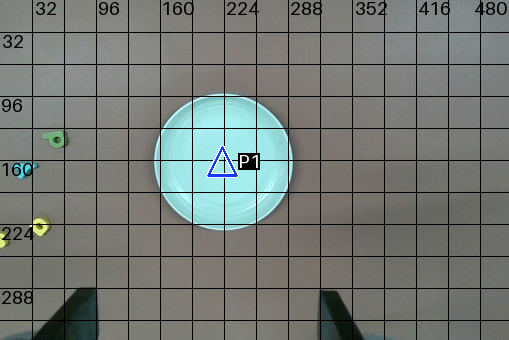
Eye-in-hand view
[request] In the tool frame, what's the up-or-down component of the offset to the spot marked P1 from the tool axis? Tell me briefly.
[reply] Just 1.4 cm up.
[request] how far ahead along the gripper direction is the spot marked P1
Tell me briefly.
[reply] 39.9 cm forward.
